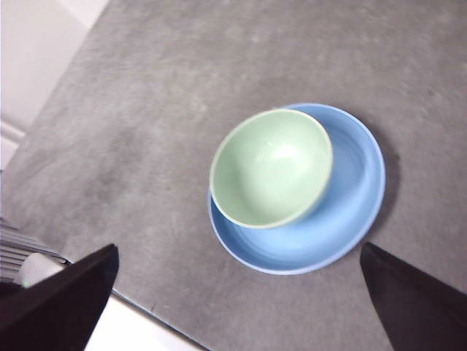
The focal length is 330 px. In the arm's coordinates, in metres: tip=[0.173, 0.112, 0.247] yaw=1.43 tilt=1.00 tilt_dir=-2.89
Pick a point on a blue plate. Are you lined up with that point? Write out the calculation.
Blue plate: at (302, 246)
Spot straight below the gripper: (369, 320)
Error right in the image ≈ -0.052 m
Error up in the image ≈ 0.071 m
Image right, in the arm's axes = (cos(yaw), sin(yaw)) = (cos(1.43), sin(1.43)) = (0.140, 0.990)
Image up, in the arm's axes = (-sin(yaw), cos(yaw)) = (-0.990, 0.140)
Move = error right * image right + error up * image up = -0.052 * (0.140, 0.990) + 0.071 * (-0.990, 0.140) = (-0.078, -0.042) m
Goal = tip + move = (0.173, 0.112) + (-0.078, -0.042) = (0.095, 0.070) m
Distance to move = sqrt((-0.078)^2 + (-0.042)^2) = 0.089 m
Lined up (within 0.02 m)? 0.089 >= 0.02, so no
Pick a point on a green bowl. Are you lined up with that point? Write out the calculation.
Green bowl: at (271, 167)
Spot straight below the gripper: (369, 320)
Error right in the image ≈ -0.079 m
Error up in the image ≈ 0.172 m
Image right, in the arm's axes = (cos(yaw), sin(yaw)) = (cos(1.43), sin(1.43)) = (0.140, 0.990)
Image up, in the arm's axes = (-sin(yaw), cos(yaw)) = (-0.990, 0.140)
Move = error right * image right + error up * image up = -0.079 * (0.140, 0.990) + 0.172 * (-0.990, 0.140) = (-0.181, -0.054) m
Goal = tip + move = (0.173, 0.112) + (-0.181, -0.054) = (-0.008, 0.058) m
Distance to move = sqrt((-0.181)^2 + (-0.054)^2) = 0.189 m
Lined up (within 0.02 m)? 0.189 >= 0.02, so no
